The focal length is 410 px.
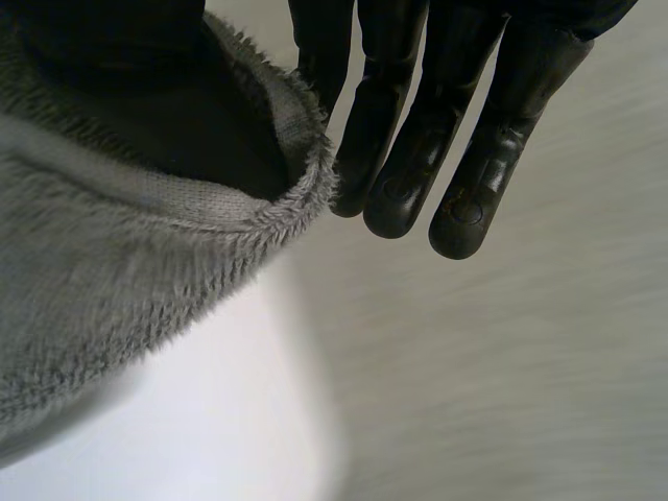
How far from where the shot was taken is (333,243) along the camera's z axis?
0.618 m

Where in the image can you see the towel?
(126, 283)

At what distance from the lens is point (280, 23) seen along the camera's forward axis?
64.3cm

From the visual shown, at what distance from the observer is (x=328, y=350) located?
2.136 ft

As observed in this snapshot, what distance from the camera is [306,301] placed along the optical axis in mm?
642
